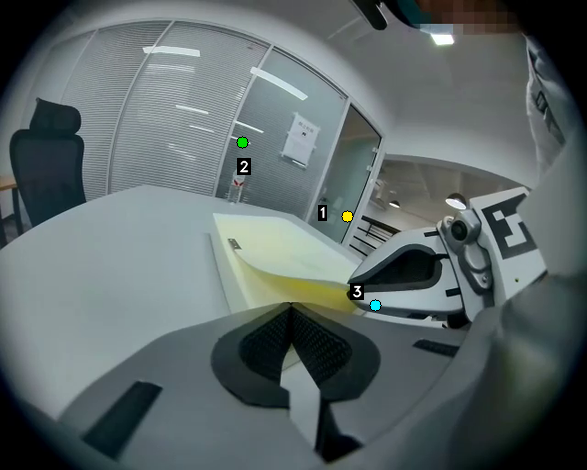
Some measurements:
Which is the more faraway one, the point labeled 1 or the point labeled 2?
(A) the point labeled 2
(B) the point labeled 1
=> B
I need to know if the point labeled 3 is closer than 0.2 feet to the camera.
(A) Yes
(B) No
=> B
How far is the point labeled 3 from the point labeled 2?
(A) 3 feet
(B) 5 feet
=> B
